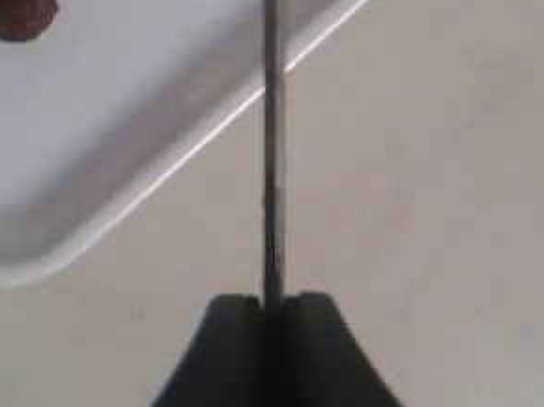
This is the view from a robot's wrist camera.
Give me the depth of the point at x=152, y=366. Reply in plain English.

28.7 centimetres, roughly.

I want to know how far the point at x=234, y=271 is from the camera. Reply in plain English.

Approximately 27.9 centimetres.

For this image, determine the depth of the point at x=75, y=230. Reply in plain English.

About 26.5 centimetres.

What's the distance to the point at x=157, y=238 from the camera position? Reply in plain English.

Roughly 27.4 centimetres.

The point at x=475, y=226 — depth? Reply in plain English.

Somewhere near 28.1 centimetres.

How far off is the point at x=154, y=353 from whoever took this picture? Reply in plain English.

About 28.5 centimetres from the camera.

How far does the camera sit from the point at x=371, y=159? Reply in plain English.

Estimated at 27.2 centimetres.

